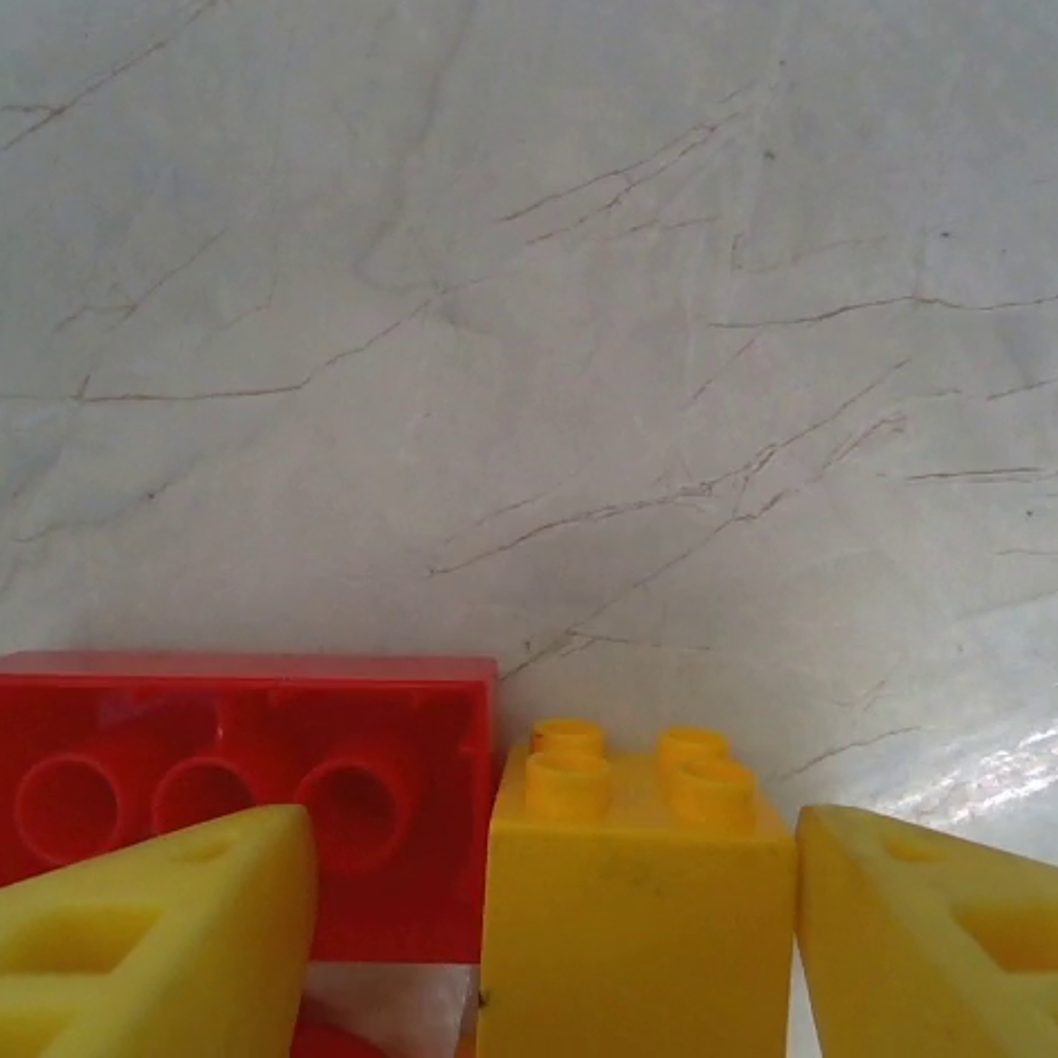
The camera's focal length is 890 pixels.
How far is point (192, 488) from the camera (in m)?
0.121
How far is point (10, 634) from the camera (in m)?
0.121
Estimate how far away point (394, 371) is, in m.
0.120
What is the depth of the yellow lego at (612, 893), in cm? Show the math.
Physical size ≈ 3.0 cm
Edge pixels: (488, 886), (793, 905)
Size in pixels = √((793 - 488)² + (905 - 886)²) = 306 px
Distance = focal length · physical size / size in pixels = 890 · 3.0 / 306 = 8.7 cm
